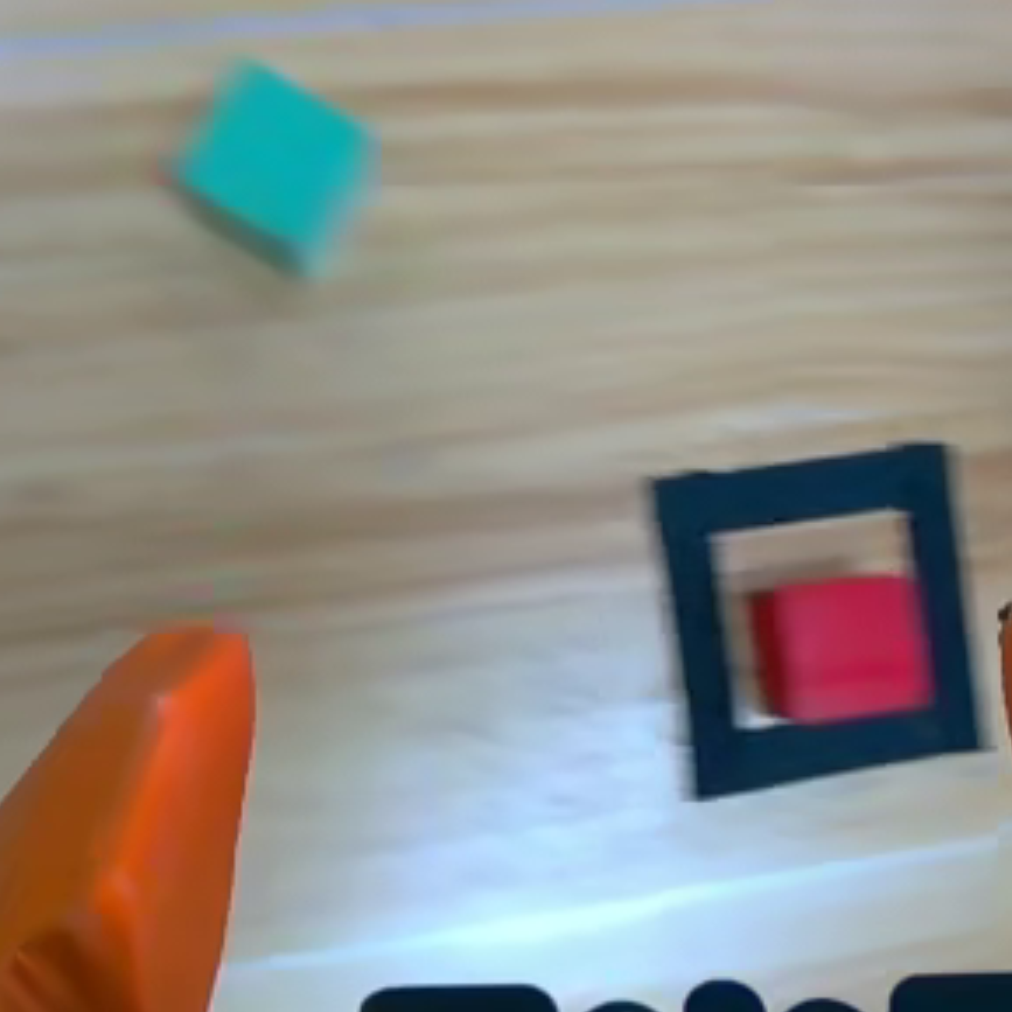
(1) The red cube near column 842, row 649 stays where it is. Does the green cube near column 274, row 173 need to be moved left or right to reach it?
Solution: right
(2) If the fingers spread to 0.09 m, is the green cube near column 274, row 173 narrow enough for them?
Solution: yes
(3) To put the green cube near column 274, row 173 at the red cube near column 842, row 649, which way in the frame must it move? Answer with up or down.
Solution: down
